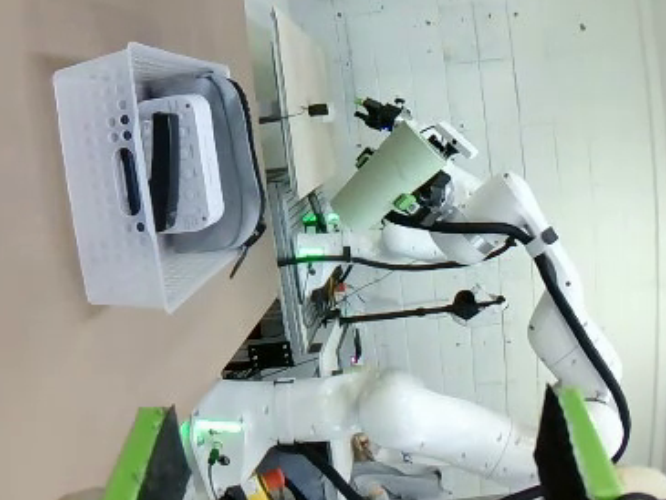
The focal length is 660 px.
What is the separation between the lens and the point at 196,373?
778mm

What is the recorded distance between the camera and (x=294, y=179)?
2.16 m

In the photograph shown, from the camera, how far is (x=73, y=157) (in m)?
0.50

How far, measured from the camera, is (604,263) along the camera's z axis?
391.2cm

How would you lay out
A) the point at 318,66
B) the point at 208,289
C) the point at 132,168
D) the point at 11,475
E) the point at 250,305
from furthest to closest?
the point at 318,66
the point at 250,305
the point at 208,289
the point at 132,168
the point at 11,475

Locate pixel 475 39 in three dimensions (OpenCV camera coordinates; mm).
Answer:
(887, -1304, 3883)

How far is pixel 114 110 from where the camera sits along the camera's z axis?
0.48 meters

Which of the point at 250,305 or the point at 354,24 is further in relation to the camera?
the point at 354,24

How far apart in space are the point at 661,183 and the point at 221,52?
3.43 metres

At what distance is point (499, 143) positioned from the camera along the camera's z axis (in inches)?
156.31

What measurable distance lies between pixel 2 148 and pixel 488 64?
382.6 centimetres

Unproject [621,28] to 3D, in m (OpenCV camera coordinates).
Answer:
(1.776, -1.353, 3.634)

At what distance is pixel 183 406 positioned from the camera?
0.73 meters

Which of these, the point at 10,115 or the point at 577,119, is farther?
the point at 577,119

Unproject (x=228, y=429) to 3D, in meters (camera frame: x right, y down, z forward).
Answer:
(-0.179, 0.311, 1.099)

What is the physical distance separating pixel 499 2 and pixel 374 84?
37.24 inches

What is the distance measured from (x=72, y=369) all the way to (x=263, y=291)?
0.66m

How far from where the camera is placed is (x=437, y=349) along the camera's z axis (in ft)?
13.86

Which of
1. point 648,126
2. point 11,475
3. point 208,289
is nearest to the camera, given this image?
point 11,475

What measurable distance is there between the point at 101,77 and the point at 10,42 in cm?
7.9

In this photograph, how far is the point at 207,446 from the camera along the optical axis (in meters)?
1.10

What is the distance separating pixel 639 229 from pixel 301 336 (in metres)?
2.48

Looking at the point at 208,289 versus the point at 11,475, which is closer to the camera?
the point at 11,475
